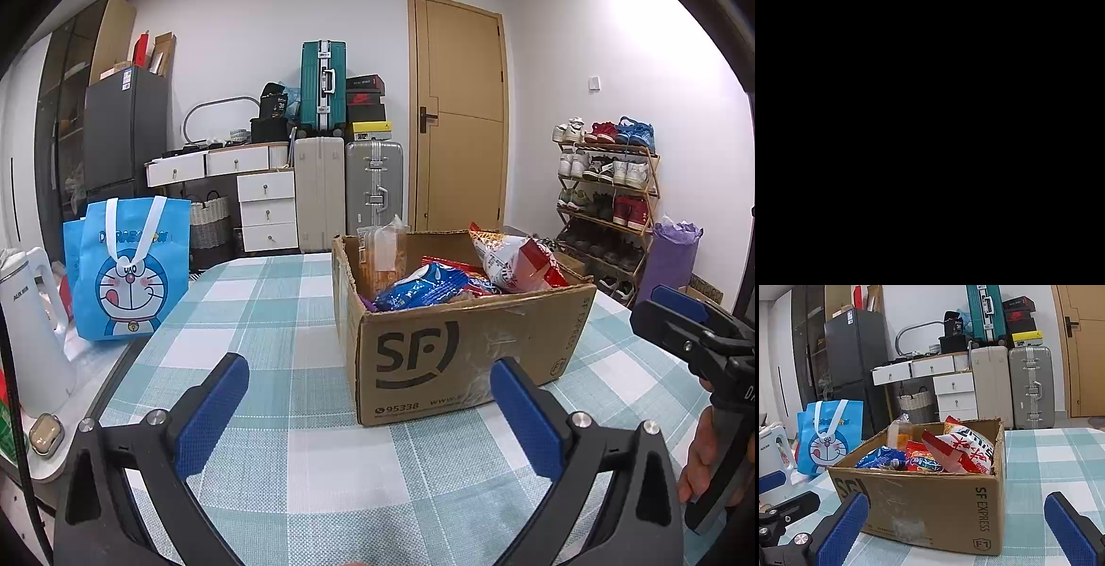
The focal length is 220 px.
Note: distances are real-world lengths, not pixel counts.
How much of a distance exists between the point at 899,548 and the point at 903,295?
9.053 ft

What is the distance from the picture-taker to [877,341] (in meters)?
2.382

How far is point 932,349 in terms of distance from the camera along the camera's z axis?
2.120 meters

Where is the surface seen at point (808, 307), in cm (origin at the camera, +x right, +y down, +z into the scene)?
(-177.6, -164.2, 228.6)

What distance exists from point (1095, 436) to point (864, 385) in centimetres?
217.9

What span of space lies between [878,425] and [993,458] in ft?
7.411

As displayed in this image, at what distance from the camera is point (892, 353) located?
2.573 metres

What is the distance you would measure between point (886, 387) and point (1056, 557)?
2333 millimetres

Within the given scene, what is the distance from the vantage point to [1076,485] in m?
0.264

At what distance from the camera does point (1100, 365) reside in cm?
181.6

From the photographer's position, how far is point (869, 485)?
21.6 centimetres

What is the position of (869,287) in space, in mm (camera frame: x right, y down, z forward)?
(-904, -1870, 2379)

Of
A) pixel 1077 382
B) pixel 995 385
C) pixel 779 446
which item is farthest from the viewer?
pixel 1077 382

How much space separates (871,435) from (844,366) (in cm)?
86.6

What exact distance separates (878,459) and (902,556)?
0.386 ft

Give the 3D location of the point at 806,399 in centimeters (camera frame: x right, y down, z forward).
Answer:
(-189.4, -39.2, 280.1)

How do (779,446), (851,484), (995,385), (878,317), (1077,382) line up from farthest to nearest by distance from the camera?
(878,317) > (1077,382) > (995,385) > (779,446) > (851,484)

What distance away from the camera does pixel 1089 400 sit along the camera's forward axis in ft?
6.480

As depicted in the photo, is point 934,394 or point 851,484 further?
point 934,394

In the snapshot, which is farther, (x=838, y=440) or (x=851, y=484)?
(x=838, y=440)

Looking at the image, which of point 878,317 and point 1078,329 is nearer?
point 1078,329

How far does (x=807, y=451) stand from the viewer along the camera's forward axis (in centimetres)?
62.9

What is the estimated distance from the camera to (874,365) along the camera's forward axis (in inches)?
92.28
